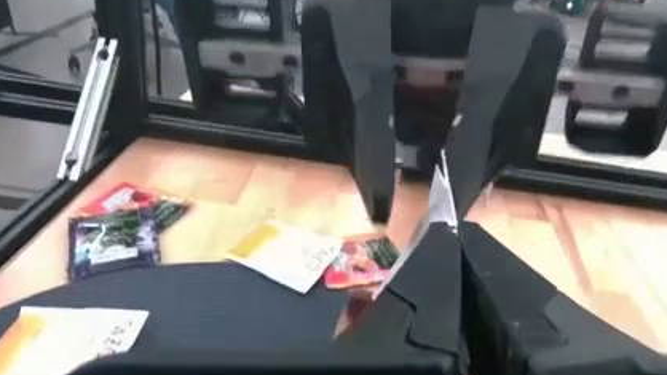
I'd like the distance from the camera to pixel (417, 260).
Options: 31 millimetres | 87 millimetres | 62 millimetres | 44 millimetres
87 millimetres
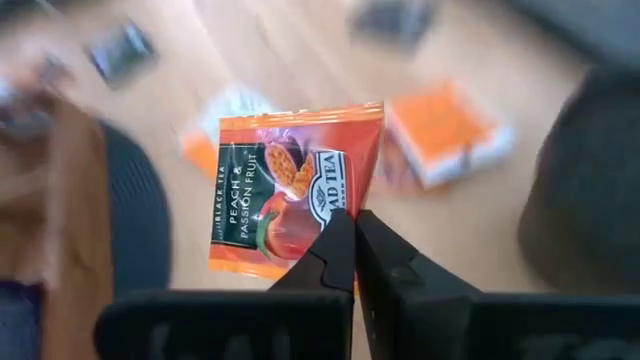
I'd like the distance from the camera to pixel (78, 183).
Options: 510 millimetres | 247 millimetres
247 millimetres
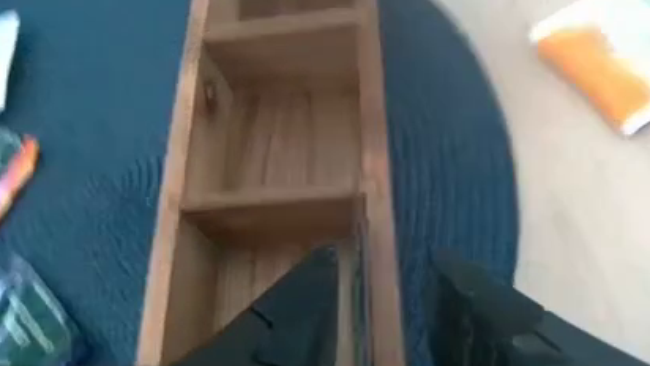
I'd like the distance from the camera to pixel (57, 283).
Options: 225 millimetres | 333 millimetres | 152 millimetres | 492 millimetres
225 millimetres
